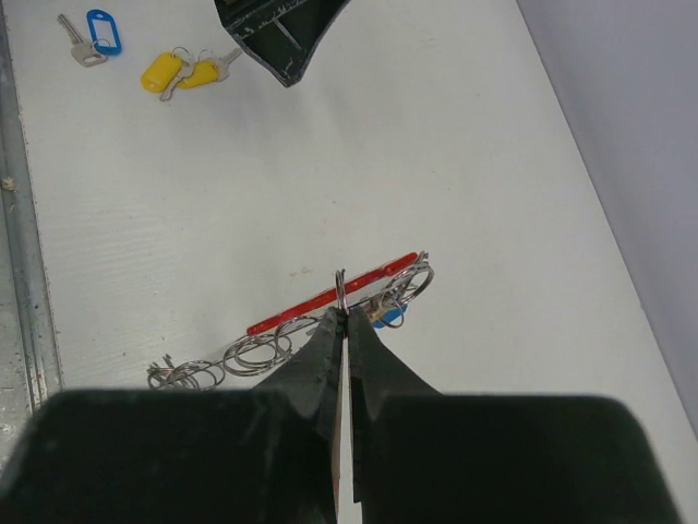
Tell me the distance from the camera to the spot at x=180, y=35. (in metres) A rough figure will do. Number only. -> 0.42
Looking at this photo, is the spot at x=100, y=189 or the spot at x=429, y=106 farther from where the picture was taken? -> spot at x=429, y=106
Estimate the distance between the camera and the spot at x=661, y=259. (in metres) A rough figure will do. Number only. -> 0.60
